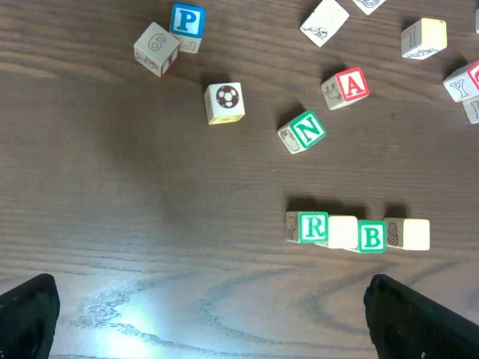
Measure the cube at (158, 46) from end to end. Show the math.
Real size ≈ 3.6 cm
Opposite edges: (144, 65), (169, 34)
Size in pixels = sqrt((169 - 144)^2 + (65 - 34)^2) = 40 px
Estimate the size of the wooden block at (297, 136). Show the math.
Real size ≈ 4.0 cm
Opposite edges: (284, 145), (320, 121)
Size in pixels = sqrt((320 - 284)^2 + (145 - 121)^2) = 43 px
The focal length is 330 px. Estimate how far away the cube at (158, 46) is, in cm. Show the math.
Distance = focal length * real size / size in pixels = 330 * 3.6 / 40 = 29.7 cm
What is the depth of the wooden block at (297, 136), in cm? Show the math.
Distance = focal length * real size / size in pixels = 330 * 4.0 / 43 = 30.7 cm
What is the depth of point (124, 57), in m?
0.313
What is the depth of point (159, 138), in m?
0.313
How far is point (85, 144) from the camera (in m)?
0.301
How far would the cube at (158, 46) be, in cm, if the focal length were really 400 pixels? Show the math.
Distance = focal length * real size / size in pixels = 400 * 3.6 / 40 = 36.0 cm
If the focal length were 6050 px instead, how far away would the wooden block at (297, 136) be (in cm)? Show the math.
Distance = focal length * real size / size in pixels = 6050 * 4.0 / 43 = 562.8 cm
